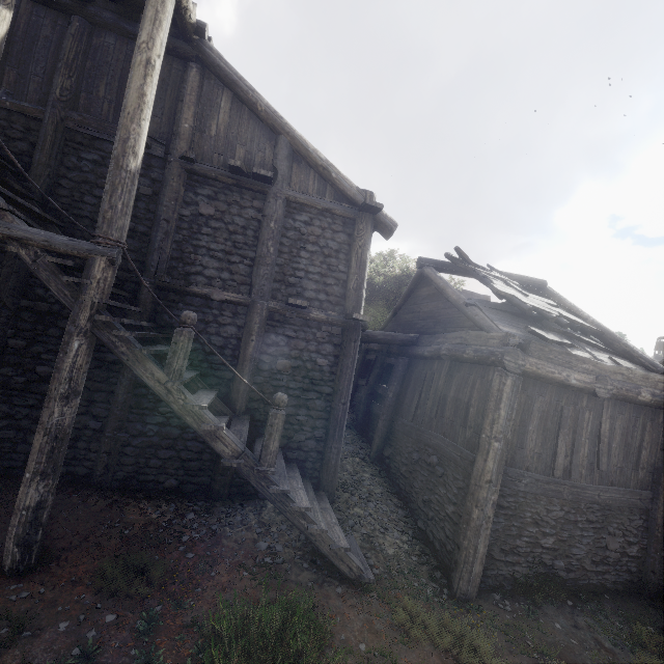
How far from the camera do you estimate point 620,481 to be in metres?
7.94

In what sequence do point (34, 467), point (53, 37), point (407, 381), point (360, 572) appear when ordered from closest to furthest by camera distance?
point (34, 467) < point (360, 572) < point (53, 37) < point (407, 381)

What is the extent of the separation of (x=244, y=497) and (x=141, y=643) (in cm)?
362

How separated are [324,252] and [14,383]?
7360 millimetres

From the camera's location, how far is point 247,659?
14.9ft

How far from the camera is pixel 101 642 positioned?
4348 mm

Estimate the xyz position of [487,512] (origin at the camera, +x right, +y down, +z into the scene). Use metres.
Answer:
(3.13, 3.63, 6.69)

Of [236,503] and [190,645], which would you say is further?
[236,503]

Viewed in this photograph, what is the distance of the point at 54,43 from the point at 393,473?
1373cm

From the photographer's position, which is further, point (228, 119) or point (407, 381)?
point (407, 381)

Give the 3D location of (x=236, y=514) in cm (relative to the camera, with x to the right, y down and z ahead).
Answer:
(-214, 407, 742)

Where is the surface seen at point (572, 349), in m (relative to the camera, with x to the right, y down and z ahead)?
(6.10, 0.43, 8.43)

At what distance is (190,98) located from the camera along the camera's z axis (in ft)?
25.8

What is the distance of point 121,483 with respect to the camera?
7.31 meters

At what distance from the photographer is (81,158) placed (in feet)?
24.2

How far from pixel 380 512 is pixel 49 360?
8.49 meters

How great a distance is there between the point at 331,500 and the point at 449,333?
18.6ft

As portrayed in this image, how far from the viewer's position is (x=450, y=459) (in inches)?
314

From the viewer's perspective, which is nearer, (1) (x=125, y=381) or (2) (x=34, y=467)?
(2) (x=34, y=467)

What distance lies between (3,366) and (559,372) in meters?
12.0

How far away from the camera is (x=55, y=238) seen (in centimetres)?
526

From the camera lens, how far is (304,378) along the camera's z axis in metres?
8.41

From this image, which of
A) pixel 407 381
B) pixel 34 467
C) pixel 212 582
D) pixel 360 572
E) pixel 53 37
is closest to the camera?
pixel 34 467
